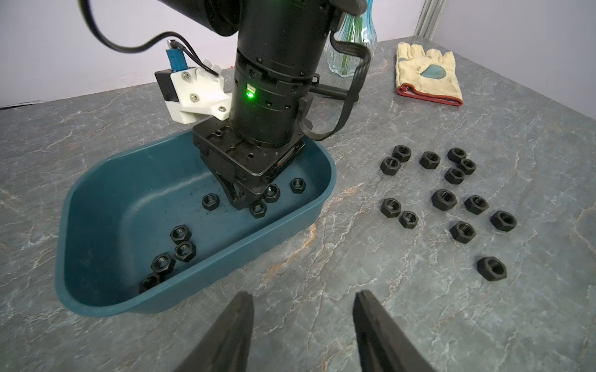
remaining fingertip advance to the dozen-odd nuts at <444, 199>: 18 centimeters
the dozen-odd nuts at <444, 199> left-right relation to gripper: right
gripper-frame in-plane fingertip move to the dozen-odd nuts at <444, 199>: 19 centimeters right / 6 centimeters down
